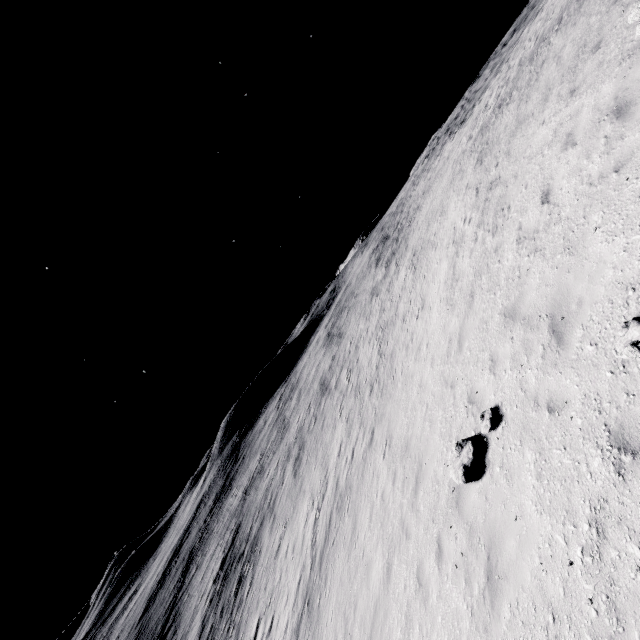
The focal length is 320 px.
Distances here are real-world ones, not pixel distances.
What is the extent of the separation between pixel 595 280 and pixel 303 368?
54.8m

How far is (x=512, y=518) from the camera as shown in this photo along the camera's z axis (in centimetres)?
520

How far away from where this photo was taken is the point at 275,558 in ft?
79.4

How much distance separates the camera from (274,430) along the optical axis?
51031mm

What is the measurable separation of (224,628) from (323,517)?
1961cm

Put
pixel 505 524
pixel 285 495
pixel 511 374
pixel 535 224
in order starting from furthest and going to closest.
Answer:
pixel 285 495 > pixel 535 224 > pixel 511 374 > pixel 505 524

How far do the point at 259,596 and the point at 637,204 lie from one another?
30.7m

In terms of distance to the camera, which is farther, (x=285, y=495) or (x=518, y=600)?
(x=285, y=495)

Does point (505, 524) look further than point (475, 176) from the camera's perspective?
No

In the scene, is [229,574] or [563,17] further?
[229,574]

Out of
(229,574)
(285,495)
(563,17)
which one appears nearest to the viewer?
(563,17)

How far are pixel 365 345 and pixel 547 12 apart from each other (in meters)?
22.3

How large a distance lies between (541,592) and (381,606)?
6.56 meters

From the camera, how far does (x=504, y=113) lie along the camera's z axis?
52.2 ft

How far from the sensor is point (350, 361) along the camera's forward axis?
29.0 metres

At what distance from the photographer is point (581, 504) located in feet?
13.3

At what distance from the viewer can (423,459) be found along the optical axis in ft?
30.9

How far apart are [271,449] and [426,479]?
40416 millimetres

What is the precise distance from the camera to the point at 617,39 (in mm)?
7168

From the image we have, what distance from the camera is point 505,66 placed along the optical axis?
26656 millimetres

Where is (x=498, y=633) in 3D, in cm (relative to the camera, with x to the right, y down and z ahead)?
(263, 463, 472)

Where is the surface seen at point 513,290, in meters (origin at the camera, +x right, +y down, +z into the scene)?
(4.62, -0.70, 7.64)

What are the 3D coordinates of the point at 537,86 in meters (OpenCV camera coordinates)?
(8.10, -8.70, 11.92)
